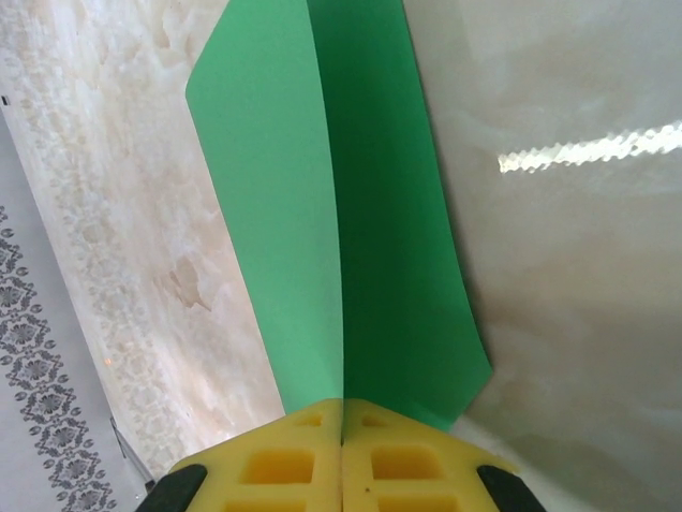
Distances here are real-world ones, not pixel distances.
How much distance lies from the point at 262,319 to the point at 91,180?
21.3 cm

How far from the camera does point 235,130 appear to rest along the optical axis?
0.130 meters

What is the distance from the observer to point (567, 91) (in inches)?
2.48

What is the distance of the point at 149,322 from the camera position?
0.944ft

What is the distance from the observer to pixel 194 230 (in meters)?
0.181

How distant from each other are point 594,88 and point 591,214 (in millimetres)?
18

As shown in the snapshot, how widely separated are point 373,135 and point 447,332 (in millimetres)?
43

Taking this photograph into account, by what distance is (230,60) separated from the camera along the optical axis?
0.121m

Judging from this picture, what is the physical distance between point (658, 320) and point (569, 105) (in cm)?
3.5

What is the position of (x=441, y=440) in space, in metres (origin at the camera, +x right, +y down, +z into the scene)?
(0.017, 0.031, 0.070)

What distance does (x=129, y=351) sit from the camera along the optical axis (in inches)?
14.90

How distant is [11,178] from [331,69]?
67.7 centimetres

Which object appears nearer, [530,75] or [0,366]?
[530,75]

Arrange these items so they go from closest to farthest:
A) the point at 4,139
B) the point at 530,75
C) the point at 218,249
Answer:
the point at 530,75 → the point at 218,249 → the point at 4,139

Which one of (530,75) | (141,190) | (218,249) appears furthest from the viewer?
(141,190)

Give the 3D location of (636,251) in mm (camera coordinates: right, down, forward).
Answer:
(44, -1, 62)

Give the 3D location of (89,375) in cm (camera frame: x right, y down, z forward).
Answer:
(-38.8, 18.4, 64.4)

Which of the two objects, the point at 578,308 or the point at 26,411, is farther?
the point at 26,411

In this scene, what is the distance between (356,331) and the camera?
10.0 cm

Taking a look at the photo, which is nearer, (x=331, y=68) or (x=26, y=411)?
(x=331, y=68)

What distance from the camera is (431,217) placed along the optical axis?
8.4 centimetres

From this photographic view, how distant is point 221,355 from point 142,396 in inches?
9.93

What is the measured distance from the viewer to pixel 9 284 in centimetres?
59.6
